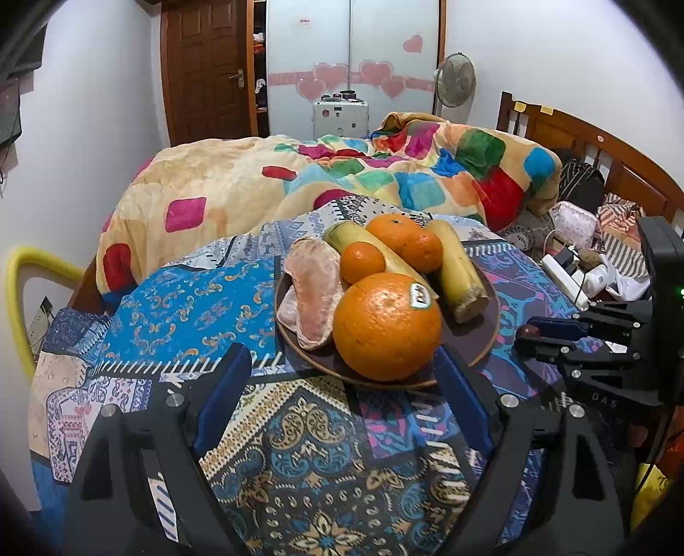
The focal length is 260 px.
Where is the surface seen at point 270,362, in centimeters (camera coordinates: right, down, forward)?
(-5.5, 6.6, 18.6)

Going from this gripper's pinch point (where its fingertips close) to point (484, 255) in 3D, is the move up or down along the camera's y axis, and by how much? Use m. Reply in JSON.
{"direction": "up", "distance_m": 0.060}

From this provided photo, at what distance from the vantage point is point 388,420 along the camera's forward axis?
15.0cm

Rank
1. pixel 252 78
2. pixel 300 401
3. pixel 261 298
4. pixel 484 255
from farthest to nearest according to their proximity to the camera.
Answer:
pixel 252 78 > pixel 484 255 > pixel 261 298 > pixel 300 401

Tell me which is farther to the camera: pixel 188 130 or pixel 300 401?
pixel 188 130

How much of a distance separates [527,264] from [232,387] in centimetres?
33.9

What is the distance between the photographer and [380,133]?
3.429 ft

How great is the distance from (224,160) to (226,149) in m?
0.121

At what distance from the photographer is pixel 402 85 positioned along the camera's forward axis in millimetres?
1650

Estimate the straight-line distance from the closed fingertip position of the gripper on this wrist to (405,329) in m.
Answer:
0.033

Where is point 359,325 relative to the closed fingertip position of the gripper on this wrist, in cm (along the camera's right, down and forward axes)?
(0.9, -0.9, 0.7)

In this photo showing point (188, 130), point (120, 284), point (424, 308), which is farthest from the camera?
point (188, 130)

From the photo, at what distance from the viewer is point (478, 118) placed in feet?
4.777

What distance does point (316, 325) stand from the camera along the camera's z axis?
0.175 metres

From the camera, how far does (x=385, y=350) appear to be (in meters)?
0.131

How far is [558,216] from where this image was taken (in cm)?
69.1

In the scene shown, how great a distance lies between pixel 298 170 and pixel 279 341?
54.7cm

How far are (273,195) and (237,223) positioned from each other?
0.323 feet

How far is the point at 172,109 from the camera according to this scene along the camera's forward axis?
5.614 ft

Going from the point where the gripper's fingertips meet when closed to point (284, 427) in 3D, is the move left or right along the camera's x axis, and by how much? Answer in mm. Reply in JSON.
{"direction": "left", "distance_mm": 38}

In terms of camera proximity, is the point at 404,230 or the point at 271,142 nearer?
the point at 404,230

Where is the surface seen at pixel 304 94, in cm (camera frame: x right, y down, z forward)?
(-28.6, -133.5, 158.3)

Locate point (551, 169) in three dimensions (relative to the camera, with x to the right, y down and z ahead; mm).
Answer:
(526, -270, 466)

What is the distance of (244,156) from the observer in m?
0.684

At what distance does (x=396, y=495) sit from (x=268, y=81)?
2122 millimetres

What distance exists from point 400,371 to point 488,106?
1945mm

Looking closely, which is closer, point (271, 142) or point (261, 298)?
point (261, 298)
